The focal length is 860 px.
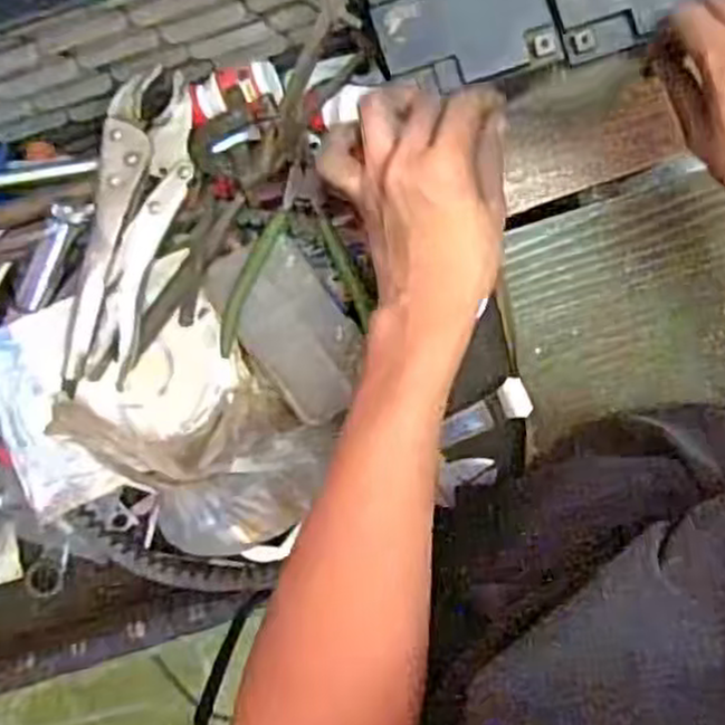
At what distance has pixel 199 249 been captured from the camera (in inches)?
22.64

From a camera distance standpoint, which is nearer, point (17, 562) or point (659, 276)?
point (659, 276)

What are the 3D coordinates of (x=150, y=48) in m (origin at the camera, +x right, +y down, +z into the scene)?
(-0.130, -0.199, 0.552)

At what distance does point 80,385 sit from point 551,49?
14.70 inches

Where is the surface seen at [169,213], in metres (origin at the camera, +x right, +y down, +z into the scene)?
(-0.121, -0.099, 0.578)

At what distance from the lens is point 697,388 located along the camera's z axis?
600 millimetres

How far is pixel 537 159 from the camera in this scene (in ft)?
2.01

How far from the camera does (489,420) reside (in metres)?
0.62

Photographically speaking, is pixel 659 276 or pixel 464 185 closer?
pixel 464 185

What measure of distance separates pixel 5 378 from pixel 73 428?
0.266 ft

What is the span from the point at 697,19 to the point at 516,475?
339 mm

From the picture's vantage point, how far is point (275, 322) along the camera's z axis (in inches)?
23.17

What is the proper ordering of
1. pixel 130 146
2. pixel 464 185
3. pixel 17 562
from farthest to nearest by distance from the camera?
pixel 17 562 → pixel 130 146 → pixel 464 185

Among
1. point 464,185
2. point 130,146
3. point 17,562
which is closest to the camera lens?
point 464,185

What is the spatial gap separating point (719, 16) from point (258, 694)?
0.40 metres

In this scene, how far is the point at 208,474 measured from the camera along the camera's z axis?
1.883 ft

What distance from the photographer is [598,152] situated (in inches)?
23.67

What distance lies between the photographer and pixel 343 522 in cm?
43.5

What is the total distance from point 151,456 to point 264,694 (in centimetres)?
19.4

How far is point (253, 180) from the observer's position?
57.0 cm

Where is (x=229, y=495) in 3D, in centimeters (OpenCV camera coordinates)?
(-8.0, 8.3, 58.2)

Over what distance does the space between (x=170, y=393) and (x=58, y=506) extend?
98 mm

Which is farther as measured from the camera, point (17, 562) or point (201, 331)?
point (17, 562)
